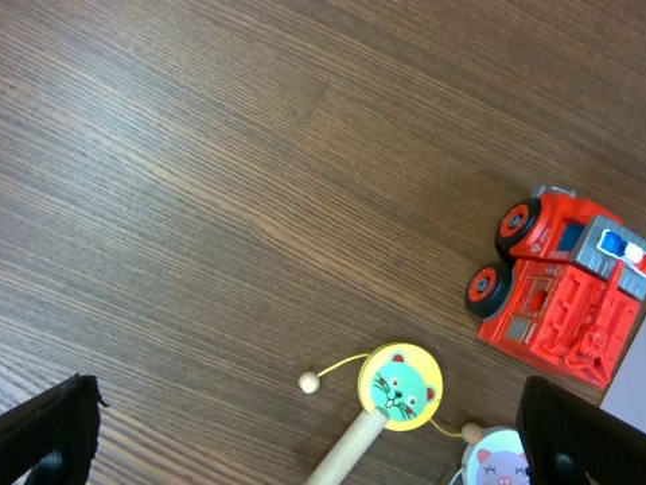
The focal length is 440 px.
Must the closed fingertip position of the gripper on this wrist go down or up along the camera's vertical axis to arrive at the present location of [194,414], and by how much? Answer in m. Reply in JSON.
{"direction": "down", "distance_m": 0.063}

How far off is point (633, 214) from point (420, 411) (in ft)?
0.63

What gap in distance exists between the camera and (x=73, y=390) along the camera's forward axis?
3.34 inches

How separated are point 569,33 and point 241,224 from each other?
248mm

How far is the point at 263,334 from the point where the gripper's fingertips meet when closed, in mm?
160

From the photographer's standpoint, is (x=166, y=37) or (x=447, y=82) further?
(x=447, y=82)

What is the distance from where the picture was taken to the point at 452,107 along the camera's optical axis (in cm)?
27.4

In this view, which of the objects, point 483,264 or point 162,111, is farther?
point 483,264

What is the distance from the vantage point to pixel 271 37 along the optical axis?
25.8cm

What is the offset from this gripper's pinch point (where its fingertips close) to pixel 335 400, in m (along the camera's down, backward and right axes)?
(0.059, -0.161, 0.011)

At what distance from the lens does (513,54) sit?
0.28 metres

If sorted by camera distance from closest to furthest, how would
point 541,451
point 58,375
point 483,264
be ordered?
point 541,451, point 58,375, point 483,264

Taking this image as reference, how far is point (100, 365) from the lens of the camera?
236 millimetres

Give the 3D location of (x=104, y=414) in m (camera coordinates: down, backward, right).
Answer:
(0.095, -0.235, -0.121)

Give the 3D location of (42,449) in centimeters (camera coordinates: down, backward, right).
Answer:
(3.6, -7.5, -4.9)

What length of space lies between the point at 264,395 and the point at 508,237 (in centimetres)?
16.8

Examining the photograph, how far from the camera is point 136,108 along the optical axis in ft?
0.80

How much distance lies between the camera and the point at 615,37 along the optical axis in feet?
0.96

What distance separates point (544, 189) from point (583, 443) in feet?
0.69

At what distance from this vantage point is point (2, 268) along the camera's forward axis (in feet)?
0.76

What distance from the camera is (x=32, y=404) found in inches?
2.95

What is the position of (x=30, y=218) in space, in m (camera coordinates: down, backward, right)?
(-0.013, -0.233, -0.161)

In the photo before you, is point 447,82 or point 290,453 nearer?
point 290,453

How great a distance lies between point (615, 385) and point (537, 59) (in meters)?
0.22

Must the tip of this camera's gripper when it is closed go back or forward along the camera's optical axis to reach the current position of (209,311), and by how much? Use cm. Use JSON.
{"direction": "forward", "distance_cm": 15.1}

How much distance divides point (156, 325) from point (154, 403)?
4.3 centimetres

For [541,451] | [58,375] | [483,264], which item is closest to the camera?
[541,451]
